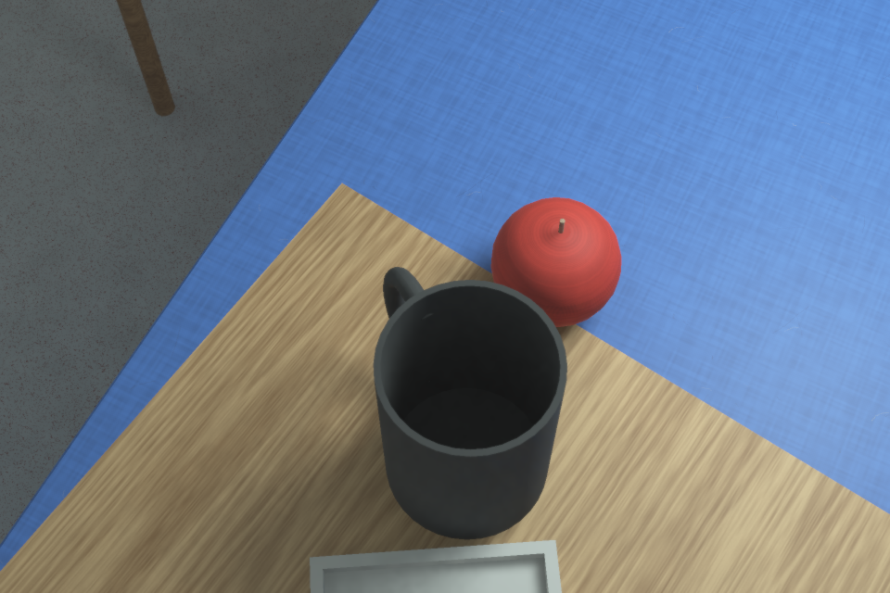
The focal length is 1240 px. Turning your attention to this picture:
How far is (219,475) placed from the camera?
618 millimetres

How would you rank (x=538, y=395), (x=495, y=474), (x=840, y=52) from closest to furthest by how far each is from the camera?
(x=495, y=474)
(x=538, y=395)
(x=840, y=52)

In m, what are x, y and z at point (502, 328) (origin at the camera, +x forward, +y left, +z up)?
(0.567, -0.026, -0.015)

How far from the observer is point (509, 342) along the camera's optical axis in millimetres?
576

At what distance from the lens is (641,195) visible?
695 mm

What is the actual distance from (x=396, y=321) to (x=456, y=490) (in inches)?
3.10

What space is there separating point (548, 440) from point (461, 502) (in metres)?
0.051

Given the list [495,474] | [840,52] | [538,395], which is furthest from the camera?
[840,52]

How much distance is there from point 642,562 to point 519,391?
0.333 ft

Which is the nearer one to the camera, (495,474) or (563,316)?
(495,474)

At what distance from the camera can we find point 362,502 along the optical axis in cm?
61.1

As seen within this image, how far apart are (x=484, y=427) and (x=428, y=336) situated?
0.252 feet

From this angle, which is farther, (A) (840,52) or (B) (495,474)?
(A) (840,52)

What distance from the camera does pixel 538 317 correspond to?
20.99 inches

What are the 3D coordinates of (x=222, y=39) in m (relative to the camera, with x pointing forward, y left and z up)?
(1.755, 0.316, 0.365)

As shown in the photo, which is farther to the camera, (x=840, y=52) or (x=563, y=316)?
(x=840, y=52)

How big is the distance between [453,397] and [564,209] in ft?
0.363

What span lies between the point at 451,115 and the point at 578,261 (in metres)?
0.157

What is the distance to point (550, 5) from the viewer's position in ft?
2.494

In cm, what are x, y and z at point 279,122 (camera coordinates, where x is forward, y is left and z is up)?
(168.7, 22.6, 23.7)

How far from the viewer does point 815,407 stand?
63.5 centimetres

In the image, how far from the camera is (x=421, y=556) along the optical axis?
1.930 ft

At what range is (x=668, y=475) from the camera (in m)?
0.617
